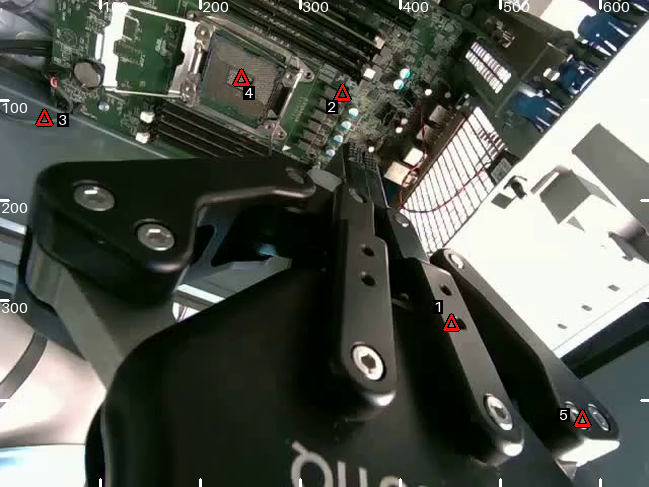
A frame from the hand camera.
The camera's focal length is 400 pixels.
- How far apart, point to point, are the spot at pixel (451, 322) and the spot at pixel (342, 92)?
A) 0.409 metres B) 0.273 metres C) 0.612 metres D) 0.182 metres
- B)
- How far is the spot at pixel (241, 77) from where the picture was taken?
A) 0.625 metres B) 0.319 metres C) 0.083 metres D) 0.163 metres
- B)
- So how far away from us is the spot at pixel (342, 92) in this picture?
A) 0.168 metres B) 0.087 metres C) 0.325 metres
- C)
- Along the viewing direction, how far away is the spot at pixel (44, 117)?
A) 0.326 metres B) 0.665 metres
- A)
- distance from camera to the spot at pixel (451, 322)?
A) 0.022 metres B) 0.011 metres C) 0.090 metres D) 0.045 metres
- C)
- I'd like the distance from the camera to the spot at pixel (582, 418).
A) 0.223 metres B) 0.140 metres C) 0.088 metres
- C)
